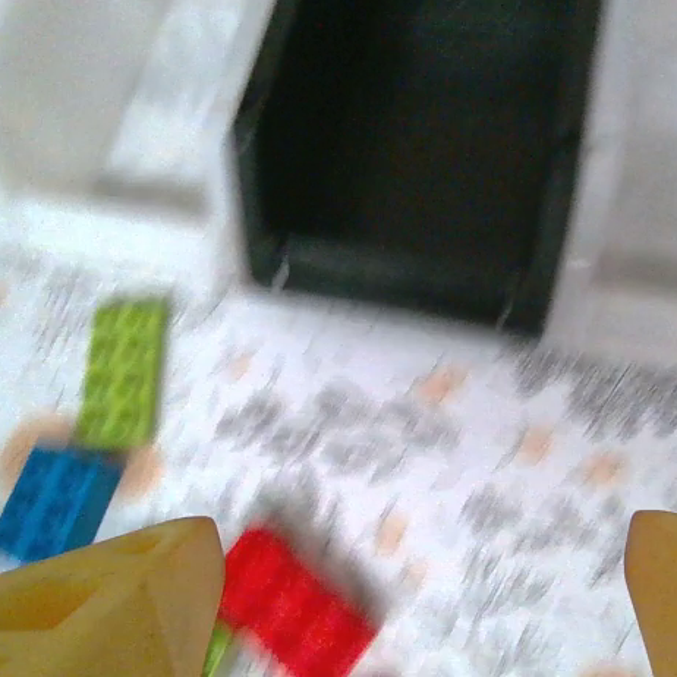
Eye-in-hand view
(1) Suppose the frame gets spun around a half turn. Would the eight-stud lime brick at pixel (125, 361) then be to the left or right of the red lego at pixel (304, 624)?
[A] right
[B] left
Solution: A
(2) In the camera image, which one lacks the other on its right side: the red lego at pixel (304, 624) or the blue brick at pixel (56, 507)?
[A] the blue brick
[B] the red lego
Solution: B
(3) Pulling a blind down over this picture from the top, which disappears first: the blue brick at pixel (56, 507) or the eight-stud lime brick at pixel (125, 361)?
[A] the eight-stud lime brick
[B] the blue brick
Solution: A
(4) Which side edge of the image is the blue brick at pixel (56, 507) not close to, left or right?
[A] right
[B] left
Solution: A
